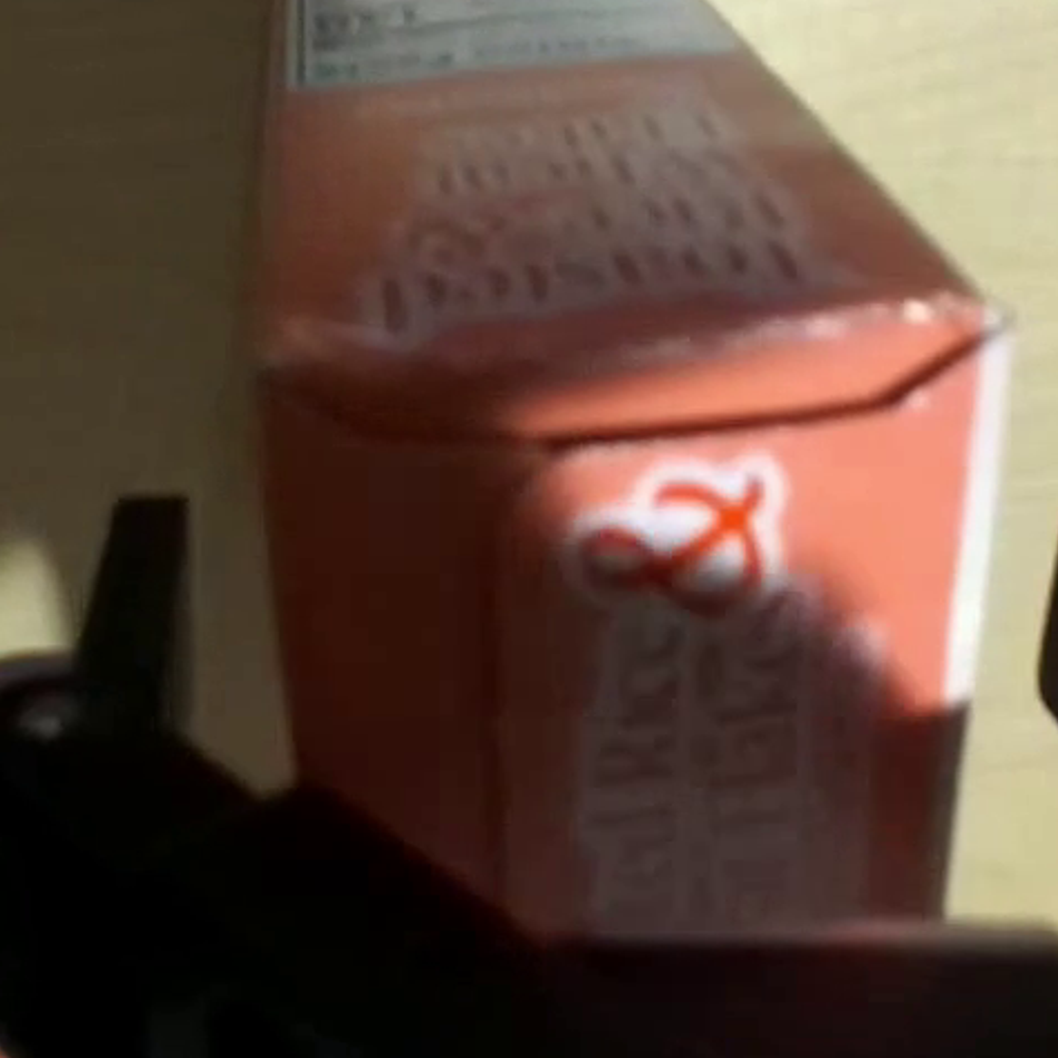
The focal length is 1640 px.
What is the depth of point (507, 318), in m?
0.112
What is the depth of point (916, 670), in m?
0.117
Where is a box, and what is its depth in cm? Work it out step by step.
Location: (628, 351)
Edges: (259, 349), (1004, 388)
Span in pixels = √((1004 - 259)² + (388 - 349)²) = 746 px
Actual span ≈ 5.0 cm
Depth = focal length × actual span / span in pixels = 1640 × 5.0 / 746 = 11.0 cm
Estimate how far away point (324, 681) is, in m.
0.122
